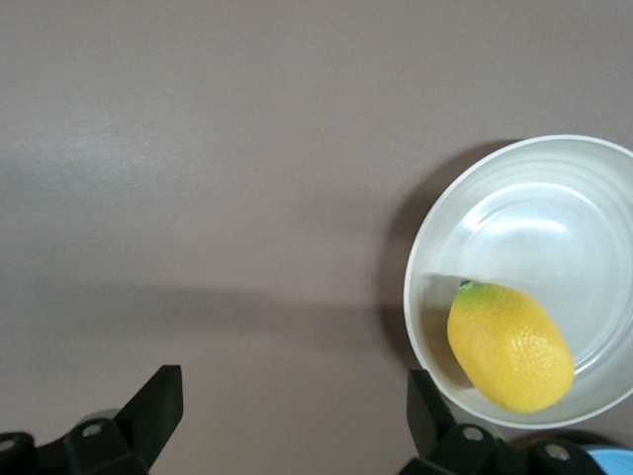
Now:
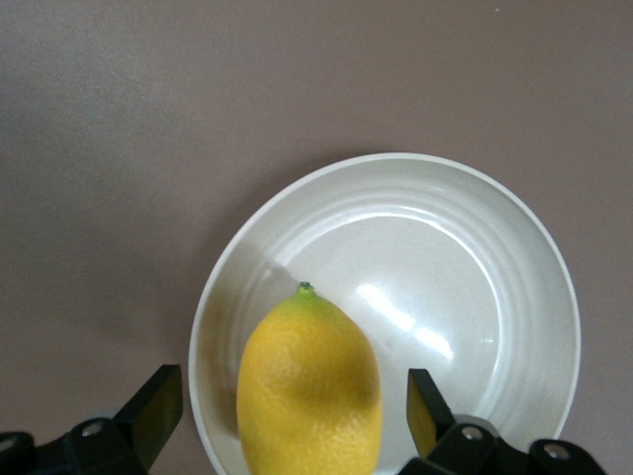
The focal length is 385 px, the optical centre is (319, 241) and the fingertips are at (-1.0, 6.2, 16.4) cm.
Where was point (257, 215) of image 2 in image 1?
[414, 249]
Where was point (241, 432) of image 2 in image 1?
[481, 387]
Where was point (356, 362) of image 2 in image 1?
[532, 317]
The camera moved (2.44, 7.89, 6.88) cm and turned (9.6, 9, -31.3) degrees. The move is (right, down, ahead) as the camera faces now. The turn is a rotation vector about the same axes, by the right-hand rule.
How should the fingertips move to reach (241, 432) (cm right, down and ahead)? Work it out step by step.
Same point in image 1: (481, 387)
Lens distortion: small
With the camera's turn undone = (481, 387) rotated by (-9.6, -9, 31.3) degrees = (308, 510)
Parallax in y = 510 - 432 = 78 px
Pixels from centre = 510 - 241 = 269 px
Depth = (focal length * move down - pixels from centre * move ahead) / parallax = (385 * 7.89 - 269 * 6.88) / 78 = (3037.65 - 1850.72) / 78 = 1186.93 / 78 = 15.2 cm
Right of the camera = (x - centre x) * depth / focal length = (241 - 319) * 15.2 / 385 = -3.1 cm
Down from the camera = (y - centre y) * depth / focal length = (432 - 241) * 15.2 / 385 = 7.5 cm
Offset = (right, down, depth) - fingertips = (-3.1, 7.5, 15.2) - (-1.0, 6.2, 16.4) = (-2.1, 1.3, -1.2) cm
Between the fingers? maybe
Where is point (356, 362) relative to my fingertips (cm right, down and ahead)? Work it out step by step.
Same point in image 1: (532, 317)
Lens distortion: small
With the camera's turn undone = (532, 317) rotated by (-9.6, -9, 31.3) degrees = (387, 464)
Parallax in y = 464 - 362 = 102 px
Pixels from centre = 464 - 241 = 223 px
Depth = (focal length * move down - pixels from centre * move ahead) / parallax = (385 * 7.89 - 223 * 6.88) / 102 = (3037.65 - 1534.24) / 102 = 1503.41 / 102 = 14.7 cm
Right of the camera = (x - centre x) * depth / focal length = (356 - 319) * 14.7 / 385 = 1.4 cm
Down from the camera = (y - centre y) * depth / focal length = (362 - 241) * 14.7 / 385 = 4.6 cm
Offset = (right, down, depth) - fingertips = (1.4, 4.6, 14.7) - (-1.0, 6.2, 16.4) = (2.4, -1.6, -1.7) cm
Between the fingers? maybe
